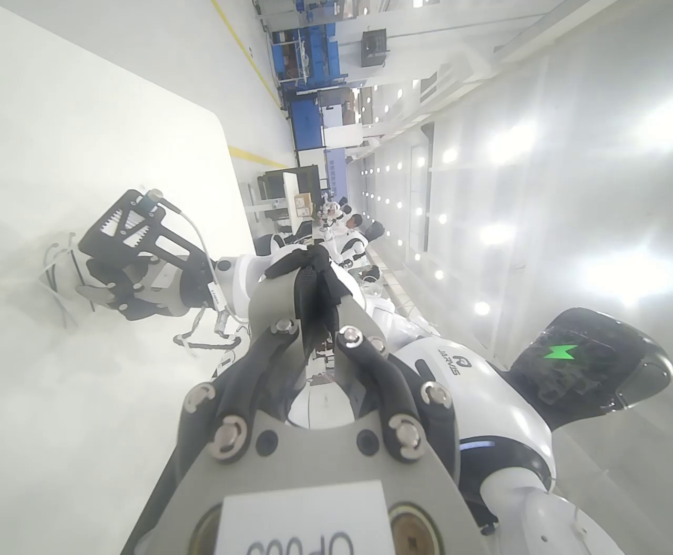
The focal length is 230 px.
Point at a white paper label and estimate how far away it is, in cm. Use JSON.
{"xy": [339, 519], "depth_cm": 4.8}
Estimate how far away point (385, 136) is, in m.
6.372
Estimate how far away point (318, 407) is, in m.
0.512
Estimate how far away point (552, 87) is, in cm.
352.0
